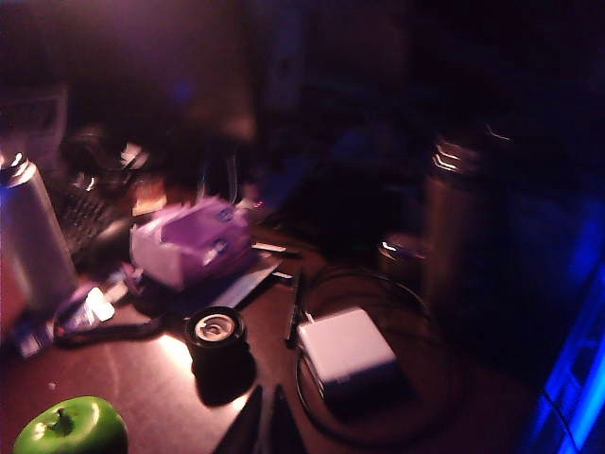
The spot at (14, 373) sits 46.2 cm from the camera.
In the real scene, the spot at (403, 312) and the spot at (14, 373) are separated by 43.4 cm, point to point.
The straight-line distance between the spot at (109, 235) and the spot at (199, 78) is 27.9 cm.
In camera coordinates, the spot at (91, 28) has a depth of 84.6 cm.
